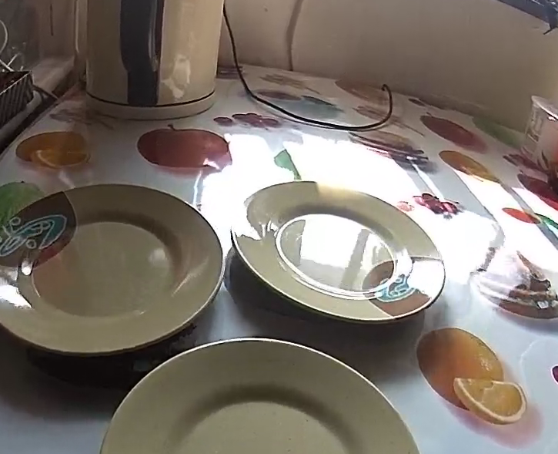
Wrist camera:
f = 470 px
Pixel (x=434, y=114) or pixel (x=379, y=157): which one is nearer the camera?

Pixel (x=379, y=157)

depth from camera for pixel (x=390, y=225)

~350 millimetres

Find which of pixel (x=371, y=102) and pixel (x=173, y=14) lies farther from the camera.

Pixel (x=371, y=102)

Identify the one closer to the camera: pixel (x=400, y=61) or pixel (x=146, y=232).

Pixel (x=146, y=232)

How much distance lies between pixel (x=371, y=102) and pixel (x=146, y=232), point to point?

~430 millimetres

Calculate the distance from pixel (x=400, y=61) to pixel (x=173, y=14).

~394 millimetres

